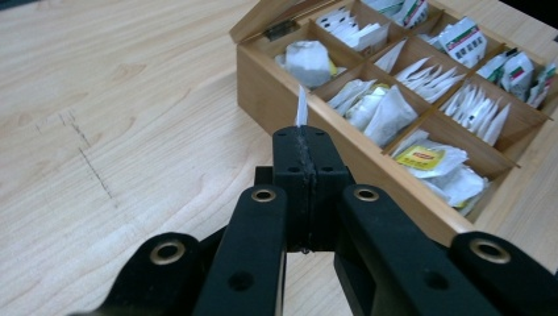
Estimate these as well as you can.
* **viewer distance to pixel (229, 138) (mm):** 276
* **pixel (49, 236) distance from lens (mm):** 213
* **distance camera to pixel (353, 149) (mm):** 199
* **pixel (299, 37) minus pixel (366, 295) depth (mm):** 198
* **sensor-to-pixel (180, 91) distance (mm):** 302
